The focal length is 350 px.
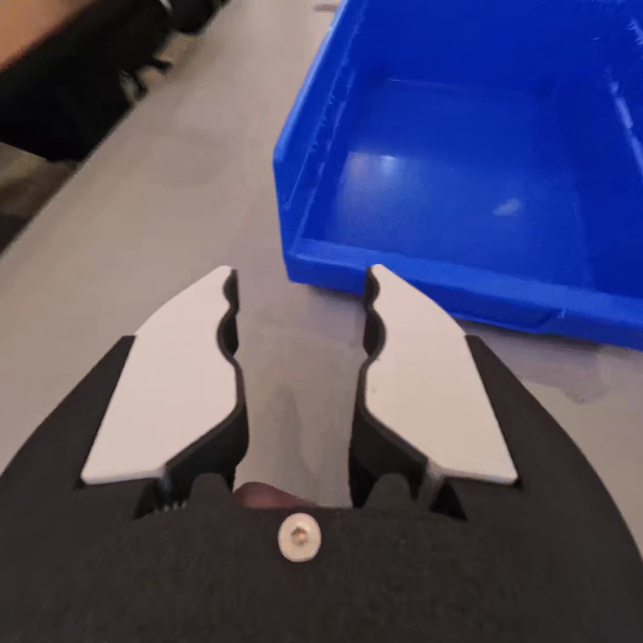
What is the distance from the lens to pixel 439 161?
11.48 inches

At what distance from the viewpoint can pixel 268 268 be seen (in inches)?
9.45

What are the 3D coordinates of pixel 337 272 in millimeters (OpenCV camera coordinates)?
(8, -27, 188)

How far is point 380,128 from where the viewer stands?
311 millimetres

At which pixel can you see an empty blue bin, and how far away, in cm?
[321,131], 19.9 cm

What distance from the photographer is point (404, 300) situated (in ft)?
0.350

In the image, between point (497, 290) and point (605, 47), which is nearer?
point (497, 290)

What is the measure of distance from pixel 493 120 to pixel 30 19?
0.394m

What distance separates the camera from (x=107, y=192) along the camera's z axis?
0.269 meters

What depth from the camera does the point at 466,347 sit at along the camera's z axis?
3.56 inches

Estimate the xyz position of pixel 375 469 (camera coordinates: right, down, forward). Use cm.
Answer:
(1.1, 3.1, 7.7)

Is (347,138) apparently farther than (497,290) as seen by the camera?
Yes

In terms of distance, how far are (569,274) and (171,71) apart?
1.401ft

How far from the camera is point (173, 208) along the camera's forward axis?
0.264 meters

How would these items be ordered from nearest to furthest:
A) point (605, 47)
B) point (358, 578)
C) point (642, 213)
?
point (358, 578)
point (642, 213)
point (605, 47)

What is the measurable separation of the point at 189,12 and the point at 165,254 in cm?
112.4

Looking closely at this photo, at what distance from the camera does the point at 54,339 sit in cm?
21.1

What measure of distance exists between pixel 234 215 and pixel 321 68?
11.9 cm
